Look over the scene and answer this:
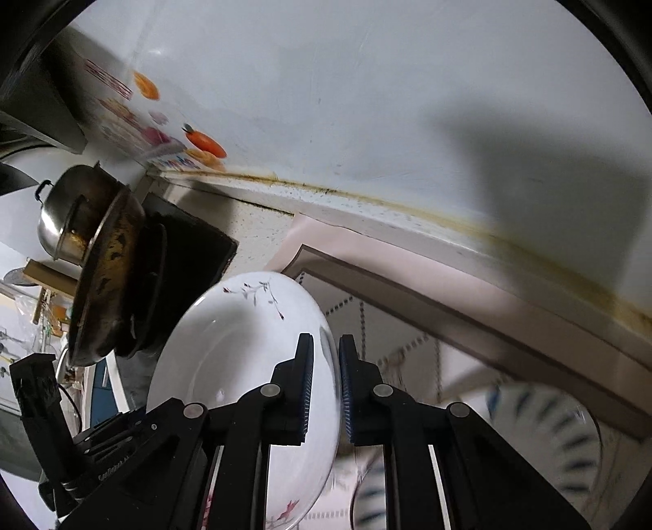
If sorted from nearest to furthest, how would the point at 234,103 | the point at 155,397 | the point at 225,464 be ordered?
the point at 225,464
the point at 234,103
the point at 155,397

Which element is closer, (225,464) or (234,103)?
(225,464)

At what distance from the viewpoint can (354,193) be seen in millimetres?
172

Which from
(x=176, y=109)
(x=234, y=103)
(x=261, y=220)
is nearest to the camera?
(x=234, y=103)

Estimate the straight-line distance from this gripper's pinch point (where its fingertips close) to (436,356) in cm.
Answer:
8.0

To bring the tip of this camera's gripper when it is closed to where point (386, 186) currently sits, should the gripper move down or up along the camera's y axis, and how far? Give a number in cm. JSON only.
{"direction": "up", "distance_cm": 9.0}

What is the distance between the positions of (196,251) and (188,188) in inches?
9.46

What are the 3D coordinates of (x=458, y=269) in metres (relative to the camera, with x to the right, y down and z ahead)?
(0.094, -0.006, 0.164)

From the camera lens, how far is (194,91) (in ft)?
0.373

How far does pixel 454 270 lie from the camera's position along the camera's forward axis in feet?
0.544

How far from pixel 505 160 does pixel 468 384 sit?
136 mm

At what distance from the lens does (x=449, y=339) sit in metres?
0.155

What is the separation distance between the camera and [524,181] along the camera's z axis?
0.229ft

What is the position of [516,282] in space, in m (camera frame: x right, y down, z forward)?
(0.120, 0.003, 0.127)

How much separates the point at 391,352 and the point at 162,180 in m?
0.819

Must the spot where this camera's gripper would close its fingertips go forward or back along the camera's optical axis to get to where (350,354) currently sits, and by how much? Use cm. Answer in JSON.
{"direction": "back", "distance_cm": 2.3}

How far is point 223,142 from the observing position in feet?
0.606

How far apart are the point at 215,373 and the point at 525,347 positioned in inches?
9.38

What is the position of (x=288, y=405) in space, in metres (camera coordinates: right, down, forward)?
(-0.012, 0.041, 0.074)

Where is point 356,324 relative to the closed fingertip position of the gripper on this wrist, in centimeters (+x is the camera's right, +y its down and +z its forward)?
(2.2, 0.0, 6.4)

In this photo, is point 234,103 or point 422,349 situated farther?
point 422,349

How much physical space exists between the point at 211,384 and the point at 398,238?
192mm

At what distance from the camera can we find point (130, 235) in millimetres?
265

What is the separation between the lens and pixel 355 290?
0.203 meters

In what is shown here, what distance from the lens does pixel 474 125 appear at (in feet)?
0.206

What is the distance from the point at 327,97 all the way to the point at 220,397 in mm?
217

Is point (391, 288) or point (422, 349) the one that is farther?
point (391, 288)
